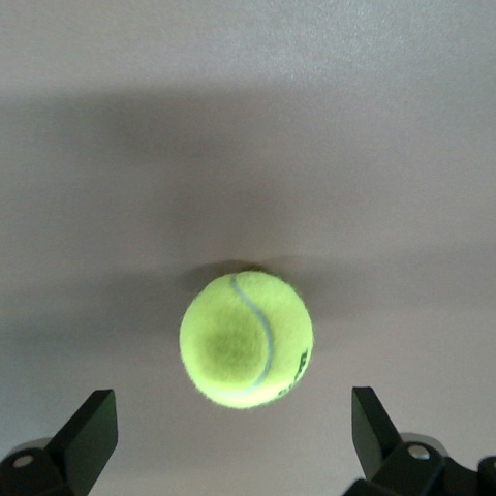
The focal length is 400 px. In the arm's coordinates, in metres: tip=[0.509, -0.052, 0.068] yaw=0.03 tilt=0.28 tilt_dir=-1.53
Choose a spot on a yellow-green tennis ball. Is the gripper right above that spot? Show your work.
Yellow-green tennis ball: at (245, 328)
Spot straight below the gripper: (236, 368)
Gap right in the image ≈ 0.004 m
Gap up in the image ≈ 0.016 m
Image right, in the arm's axes = (cos(yaw), sin(yaw)) = (cos(0.03), sin(0.03)) = (1.000, 0.030)
Image up, in the arm's axes = (-sin(yaw), cos(yaw)) = (-0.030, 1.000)
Move = gap right × image right + gap up × image up = 0.004 × (1.000, 0.030) + 0.016 × (-0.030, 1.000) = (0.004, 0.016) m
Target = tip + move = (0.509, -0.052) + (0.004, 0.016) = (0.513, -0.036) m
Distance to move = √(0.004² + 0.016²) = 0.016 m
Lined up (within 0.02 m)? 0.016 < 0.02, so yes
